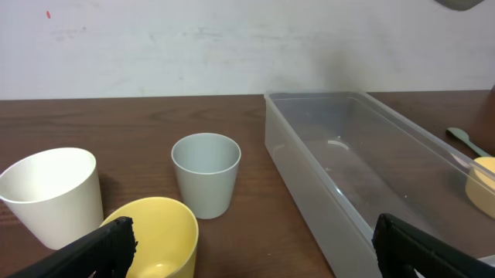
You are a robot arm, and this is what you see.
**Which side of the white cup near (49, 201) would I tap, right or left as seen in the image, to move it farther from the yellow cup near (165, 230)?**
right

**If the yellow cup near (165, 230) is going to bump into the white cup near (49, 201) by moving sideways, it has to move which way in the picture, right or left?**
left

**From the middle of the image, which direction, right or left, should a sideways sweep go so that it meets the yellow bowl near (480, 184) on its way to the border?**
right

